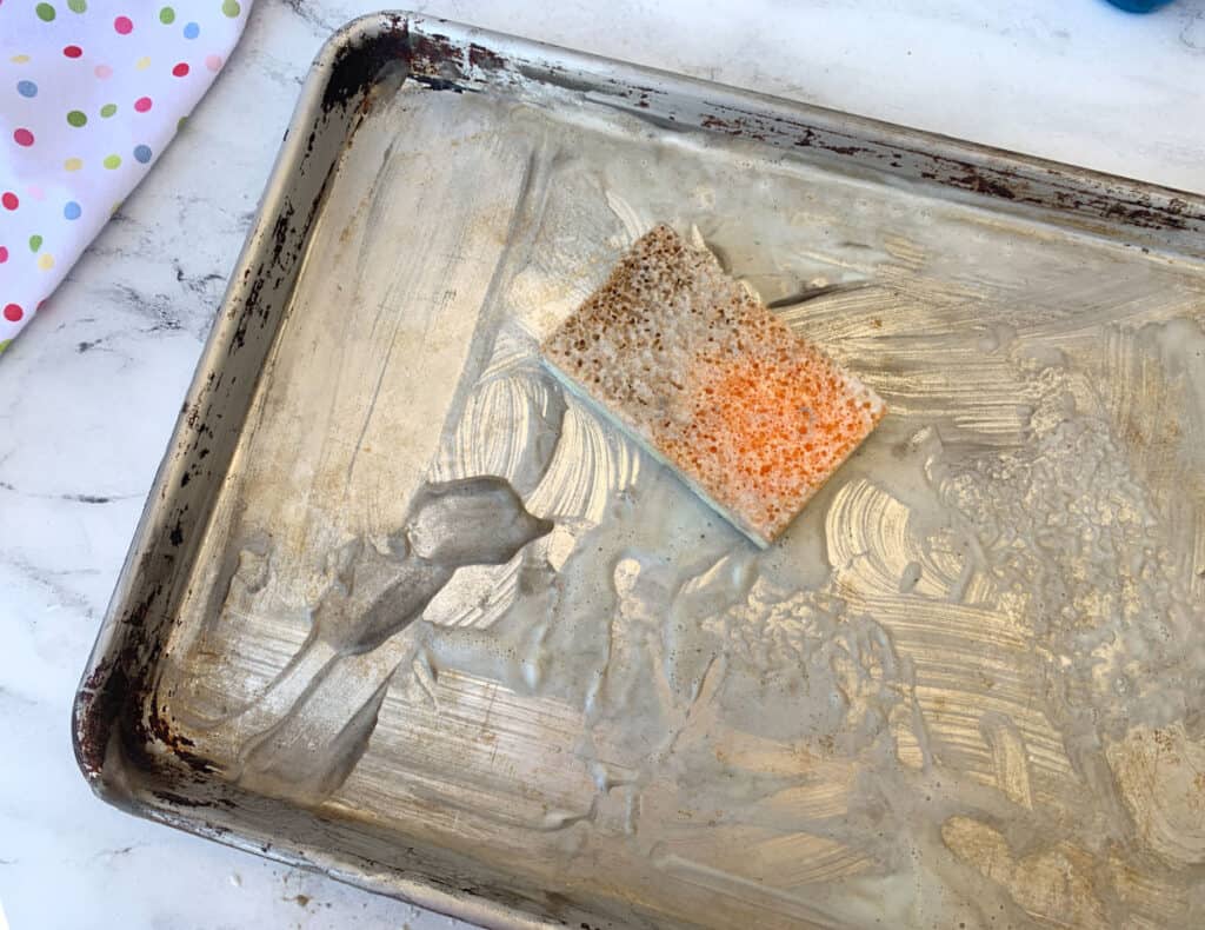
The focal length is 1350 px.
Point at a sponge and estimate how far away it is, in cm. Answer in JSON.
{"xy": [713, 384], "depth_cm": 50.2}
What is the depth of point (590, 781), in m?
0.489
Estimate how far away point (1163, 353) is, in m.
0.522
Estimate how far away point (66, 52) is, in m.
0.545
